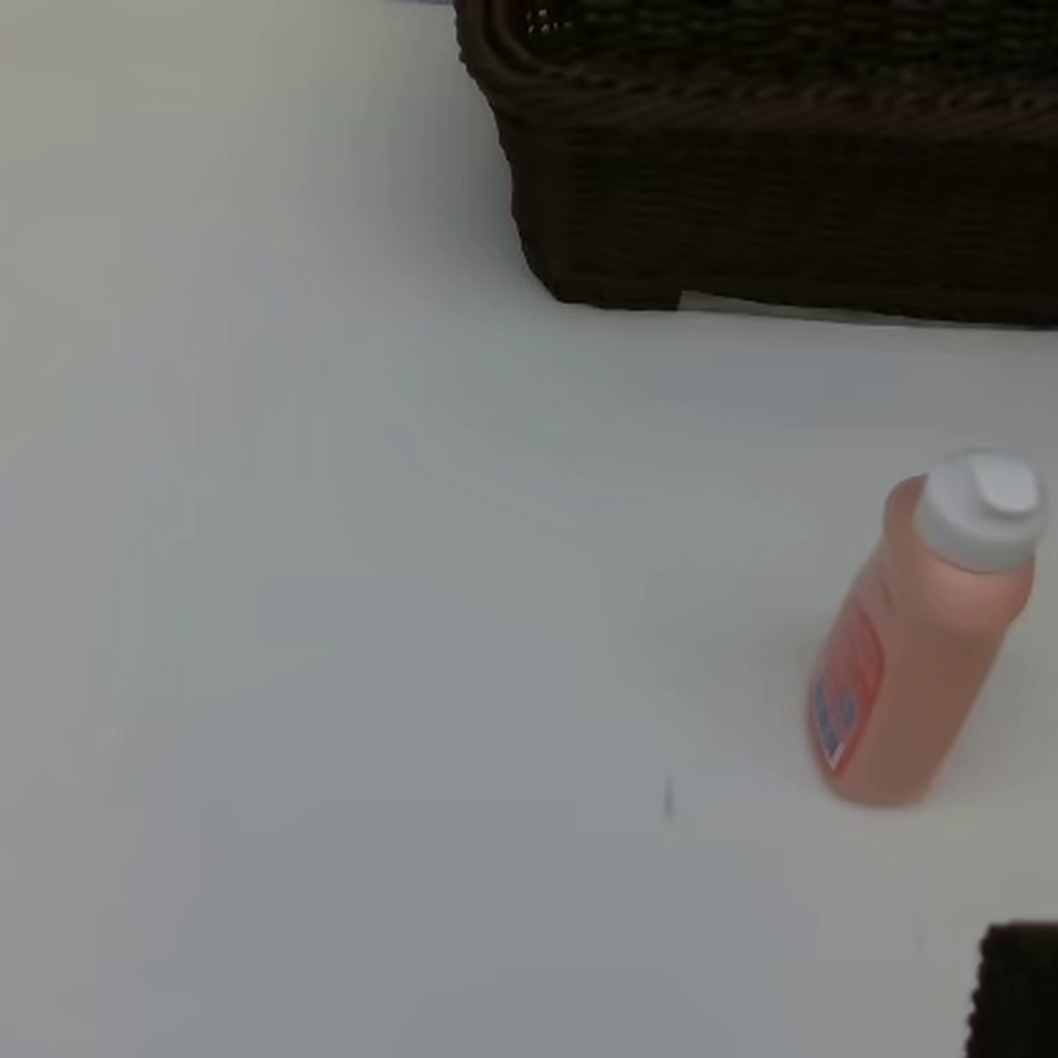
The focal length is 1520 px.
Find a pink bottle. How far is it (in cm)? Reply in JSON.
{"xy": [921, 638], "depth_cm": 35.0}
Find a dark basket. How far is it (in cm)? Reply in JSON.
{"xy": [848, 174], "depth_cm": 46.3}
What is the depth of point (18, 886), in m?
0.393
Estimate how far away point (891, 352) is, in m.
0.523
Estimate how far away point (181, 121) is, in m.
0.595
